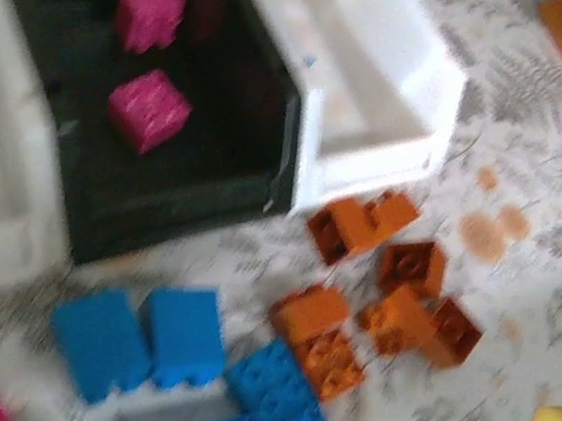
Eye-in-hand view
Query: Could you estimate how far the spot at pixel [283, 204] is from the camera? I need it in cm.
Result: 29.0 centimeters.
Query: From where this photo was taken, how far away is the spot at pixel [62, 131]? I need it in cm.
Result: 20.3 centimeters.
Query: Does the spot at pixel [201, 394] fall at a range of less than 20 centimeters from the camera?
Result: Nope.
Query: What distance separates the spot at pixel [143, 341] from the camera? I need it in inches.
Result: 9.0 inches.
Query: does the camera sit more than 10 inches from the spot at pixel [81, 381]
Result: Nope.
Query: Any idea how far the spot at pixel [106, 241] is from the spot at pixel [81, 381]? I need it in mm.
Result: 62 millimeters.
